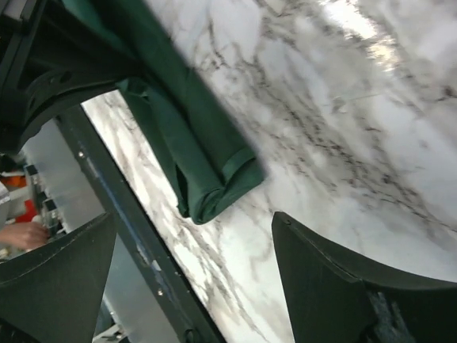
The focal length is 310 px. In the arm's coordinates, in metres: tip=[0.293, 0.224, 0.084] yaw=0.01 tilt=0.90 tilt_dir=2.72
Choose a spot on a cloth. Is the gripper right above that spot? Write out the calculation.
Cloth: pixel (209, 165)
Going straight down, the gripper lands at: (282, 171)
Error right in the picture ≈ -0.043 m
Error up in the picture ≈ -0.006 m
Picture right, in the arm's axes = (cos(yaw), sin(yaw)) = (cos(0.01), sin(0.01)) = (1.000, 0.010)
Picture up, in the arm's axes = (-sin(yaw), cos(yaw)) = (-0.010, 1.000)
Move = error right × picture right + error up × picture up = -0.043 × (1.000, 0.010) + (-0.006) × (-0.010, 1.000) = (-0.043, -0.006) m
Target = tip + move = (0.293, 0.224) + (-0.043, -0.006) = (0.250, 0.218) m
Length of the move = √((-0.043)² + (-0.006)²) = 0.043 m
Lined up (within 0.02 m)? 0.043 ≥ 0.02, so no
